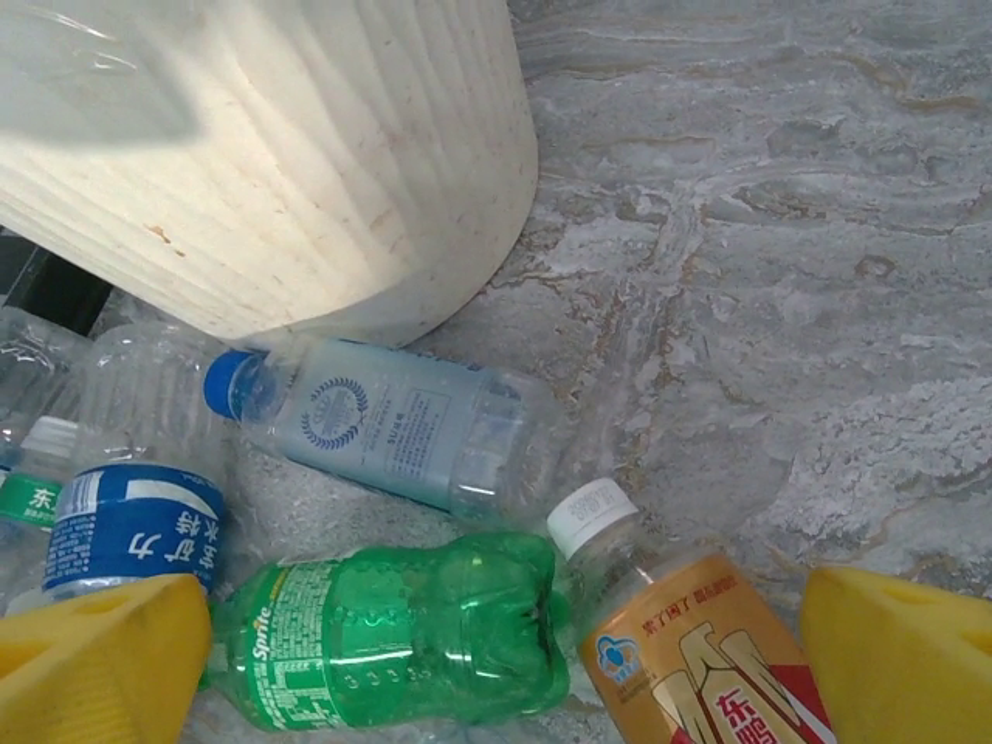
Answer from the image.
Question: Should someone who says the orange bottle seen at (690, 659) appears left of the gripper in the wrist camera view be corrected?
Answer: yes

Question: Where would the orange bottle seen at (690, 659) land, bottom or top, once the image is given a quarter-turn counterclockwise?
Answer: top

